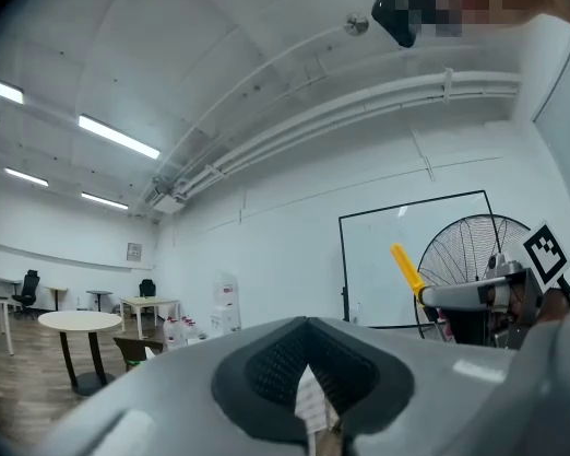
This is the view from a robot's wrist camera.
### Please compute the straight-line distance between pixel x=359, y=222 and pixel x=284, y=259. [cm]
I get 99.2cm.

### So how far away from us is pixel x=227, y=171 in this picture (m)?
Depth: 2.278m.

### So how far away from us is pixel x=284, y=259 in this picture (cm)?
Roughly 188.3cm.

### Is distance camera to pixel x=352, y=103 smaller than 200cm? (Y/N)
Y

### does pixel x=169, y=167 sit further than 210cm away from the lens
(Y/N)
Y

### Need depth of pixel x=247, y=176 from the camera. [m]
2.645m, roughly.

